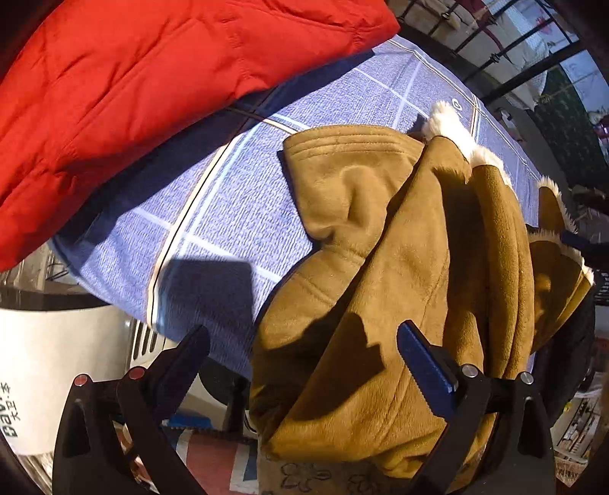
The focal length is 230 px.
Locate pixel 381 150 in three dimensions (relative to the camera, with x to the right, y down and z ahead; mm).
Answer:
(68, -93, 182)

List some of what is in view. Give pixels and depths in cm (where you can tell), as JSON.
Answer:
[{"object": "white appliance", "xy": [57, 366]}, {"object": "blue checked bed sheet", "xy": [236, 213], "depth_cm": 18.7}, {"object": "folded red padded jacket", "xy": [160, 91]}, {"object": "tan suede coat", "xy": [381, 289]}]

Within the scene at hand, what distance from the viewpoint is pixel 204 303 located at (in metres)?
0.180

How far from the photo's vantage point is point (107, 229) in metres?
0.158

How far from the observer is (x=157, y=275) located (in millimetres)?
171

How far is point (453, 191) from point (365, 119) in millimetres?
123

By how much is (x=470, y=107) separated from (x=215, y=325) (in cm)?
51.0

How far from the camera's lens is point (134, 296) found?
0.165 meters

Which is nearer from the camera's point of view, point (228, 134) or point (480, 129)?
point (228, 134)

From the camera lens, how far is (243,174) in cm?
19.1

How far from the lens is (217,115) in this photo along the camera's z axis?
0.190m

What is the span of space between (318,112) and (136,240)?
0.215 metres

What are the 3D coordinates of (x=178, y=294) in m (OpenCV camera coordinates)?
(-0.107, 0.032, 0.176)

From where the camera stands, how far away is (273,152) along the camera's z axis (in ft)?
0.649

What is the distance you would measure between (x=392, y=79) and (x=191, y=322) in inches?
14.64

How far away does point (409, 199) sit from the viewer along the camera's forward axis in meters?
0.166

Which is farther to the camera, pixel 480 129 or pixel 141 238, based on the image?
pixel 480 129

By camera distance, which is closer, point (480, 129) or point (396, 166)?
point (396, 166)
